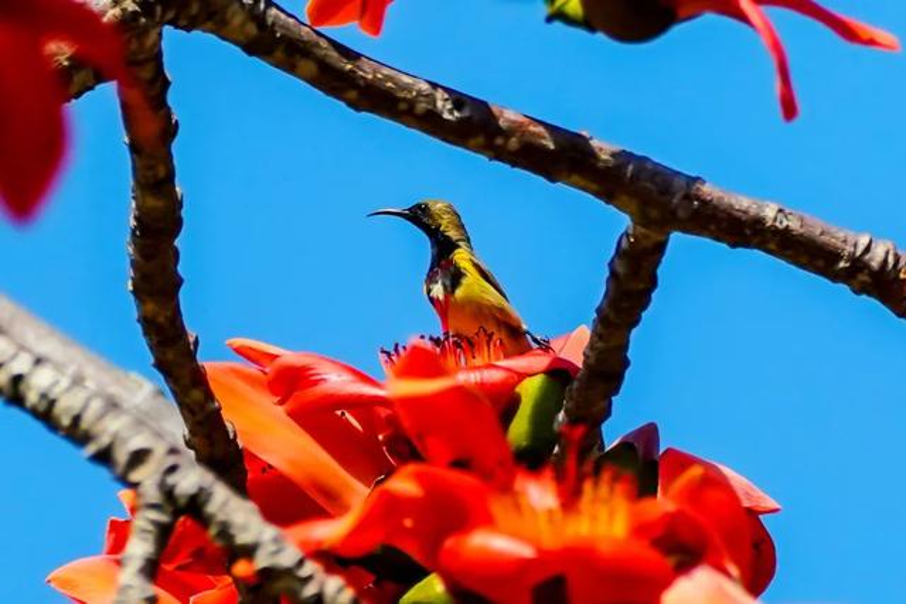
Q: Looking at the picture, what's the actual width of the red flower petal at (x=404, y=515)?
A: Approximately 3.4 centimetres.
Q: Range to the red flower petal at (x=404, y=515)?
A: Approximately 91.4 centimetres.
